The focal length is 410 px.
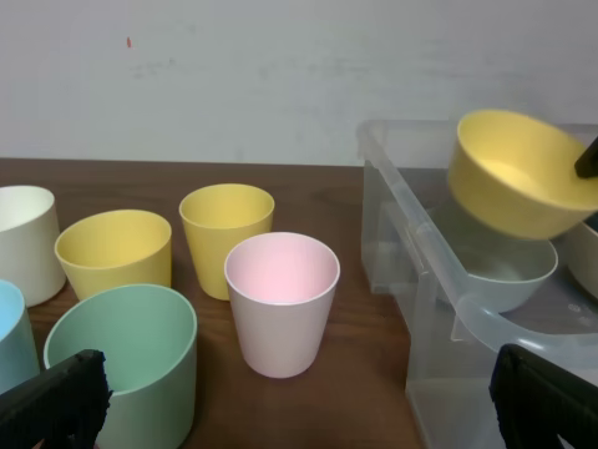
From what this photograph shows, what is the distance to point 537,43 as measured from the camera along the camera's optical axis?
517 mm

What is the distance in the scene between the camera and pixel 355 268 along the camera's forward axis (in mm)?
402

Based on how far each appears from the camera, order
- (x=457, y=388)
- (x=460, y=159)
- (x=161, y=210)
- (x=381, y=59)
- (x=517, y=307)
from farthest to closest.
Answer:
1. (x=381, y=59)
2. (x=161, y=210)
3. (x=517, y=307)
4. (x=460, y=159)
5. (x=457, y=388)

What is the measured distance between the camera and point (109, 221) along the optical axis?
0.312 m

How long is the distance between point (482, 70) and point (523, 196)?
1.120ft

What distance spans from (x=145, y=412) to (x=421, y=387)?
163mm

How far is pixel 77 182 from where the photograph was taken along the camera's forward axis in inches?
20.78

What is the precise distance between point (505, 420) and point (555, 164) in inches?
12.12

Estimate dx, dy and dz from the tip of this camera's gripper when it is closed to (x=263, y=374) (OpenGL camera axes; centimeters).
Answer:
(-2.3, -7.3, -19.1)

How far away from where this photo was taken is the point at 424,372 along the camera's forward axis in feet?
0.803

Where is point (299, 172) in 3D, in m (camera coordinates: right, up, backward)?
(0.001, 0.074, -0.584)

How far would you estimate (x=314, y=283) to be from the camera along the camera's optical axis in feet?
0.964

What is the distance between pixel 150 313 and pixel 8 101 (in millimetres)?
485

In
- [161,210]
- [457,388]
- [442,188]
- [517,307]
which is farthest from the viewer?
[161,210]

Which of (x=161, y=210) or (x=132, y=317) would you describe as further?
(x=161, y=210)

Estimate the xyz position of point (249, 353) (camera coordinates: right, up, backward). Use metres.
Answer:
(-0.034, -0.088, -0.276)

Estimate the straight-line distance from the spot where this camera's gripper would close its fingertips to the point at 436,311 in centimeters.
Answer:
14.1

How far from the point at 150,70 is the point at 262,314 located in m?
0.423

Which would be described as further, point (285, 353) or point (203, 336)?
point (203, 336)

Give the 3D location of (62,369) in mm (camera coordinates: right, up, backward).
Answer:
(-47, -29, -79)

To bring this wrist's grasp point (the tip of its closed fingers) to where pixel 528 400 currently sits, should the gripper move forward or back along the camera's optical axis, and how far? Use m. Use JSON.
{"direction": "back", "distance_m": 0.024}

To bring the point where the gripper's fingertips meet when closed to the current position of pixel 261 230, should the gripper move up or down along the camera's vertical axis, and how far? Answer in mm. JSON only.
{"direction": "up", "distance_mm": 30}

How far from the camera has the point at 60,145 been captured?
0.581m

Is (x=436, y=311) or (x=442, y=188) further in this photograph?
(x=442, y=188)

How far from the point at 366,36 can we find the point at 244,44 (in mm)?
154

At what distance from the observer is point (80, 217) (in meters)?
0.457

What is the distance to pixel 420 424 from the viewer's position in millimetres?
260
